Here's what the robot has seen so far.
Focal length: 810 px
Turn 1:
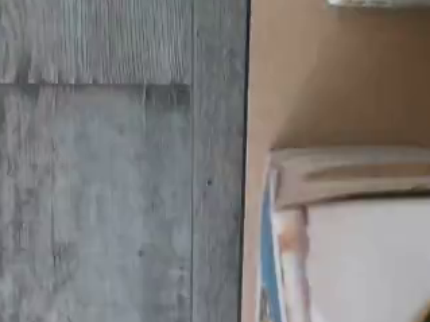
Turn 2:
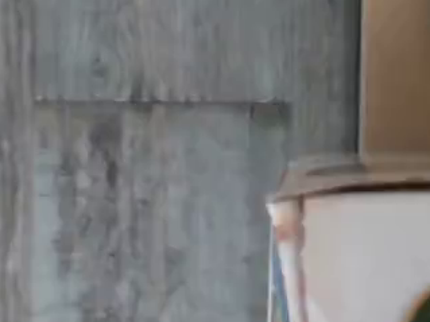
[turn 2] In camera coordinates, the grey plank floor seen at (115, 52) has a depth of 42.4 cm.
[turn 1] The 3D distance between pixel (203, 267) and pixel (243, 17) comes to 12.3 cm.
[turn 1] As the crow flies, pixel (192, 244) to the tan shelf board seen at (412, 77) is 14.3 cm.
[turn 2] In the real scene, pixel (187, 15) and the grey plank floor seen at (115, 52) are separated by 4.1 cm, point to point.
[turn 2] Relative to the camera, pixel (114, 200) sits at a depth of 42.4 cm.
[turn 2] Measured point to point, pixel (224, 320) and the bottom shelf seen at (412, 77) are 16.5 cm apart.
